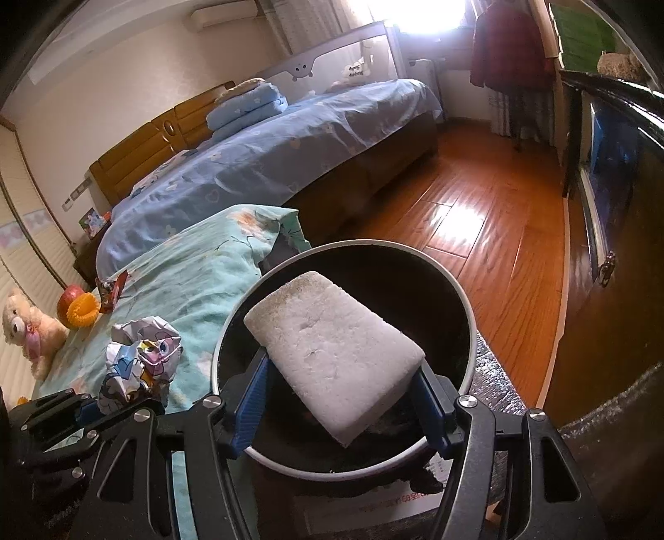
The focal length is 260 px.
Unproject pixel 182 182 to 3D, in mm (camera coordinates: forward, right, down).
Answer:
(546, -406, -270)

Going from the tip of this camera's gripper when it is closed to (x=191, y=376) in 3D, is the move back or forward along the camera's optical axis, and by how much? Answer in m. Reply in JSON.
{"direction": "forward", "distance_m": 0.031}

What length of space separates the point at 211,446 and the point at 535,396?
667mm

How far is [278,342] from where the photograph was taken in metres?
0.108

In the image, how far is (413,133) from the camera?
1140mm

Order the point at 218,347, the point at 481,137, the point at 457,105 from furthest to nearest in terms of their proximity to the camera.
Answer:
the point at 457,105, the point at 481,137, the point at 218,347

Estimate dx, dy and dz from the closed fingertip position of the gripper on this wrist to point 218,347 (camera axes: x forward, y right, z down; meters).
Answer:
(0.061, -0.098, 0.014)

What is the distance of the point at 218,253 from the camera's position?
0.269 m

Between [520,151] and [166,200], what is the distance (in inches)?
74.60

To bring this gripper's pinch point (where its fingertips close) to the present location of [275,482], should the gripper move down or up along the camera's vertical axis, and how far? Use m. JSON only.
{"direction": "down", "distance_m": 0.116}

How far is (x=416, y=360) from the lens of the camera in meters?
0.091

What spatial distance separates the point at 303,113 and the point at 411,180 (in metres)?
0.684

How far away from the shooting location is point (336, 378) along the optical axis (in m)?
0.091

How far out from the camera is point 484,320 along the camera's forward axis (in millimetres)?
613

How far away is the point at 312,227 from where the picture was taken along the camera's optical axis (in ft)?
2.932

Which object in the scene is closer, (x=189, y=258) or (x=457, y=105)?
(x=189, y=258)

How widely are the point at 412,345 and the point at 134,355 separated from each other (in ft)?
0.450

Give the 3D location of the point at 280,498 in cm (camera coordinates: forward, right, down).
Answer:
(14.7, -4.5, 16.9)

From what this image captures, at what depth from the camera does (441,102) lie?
5.182 ft

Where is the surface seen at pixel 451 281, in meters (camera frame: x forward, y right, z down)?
(0.174, 0.084, -0.002)

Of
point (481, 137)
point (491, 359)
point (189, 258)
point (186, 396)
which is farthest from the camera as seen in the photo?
point (481, 137)

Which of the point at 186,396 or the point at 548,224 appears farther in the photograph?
the point at 548,224

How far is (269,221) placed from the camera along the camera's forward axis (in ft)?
1.237

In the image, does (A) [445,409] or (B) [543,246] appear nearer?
(A) [445,409]

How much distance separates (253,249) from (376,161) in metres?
0.891

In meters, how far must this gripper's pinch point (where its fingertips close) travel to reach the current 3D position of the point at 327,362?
0.034

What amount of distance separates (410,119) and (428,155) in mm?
376
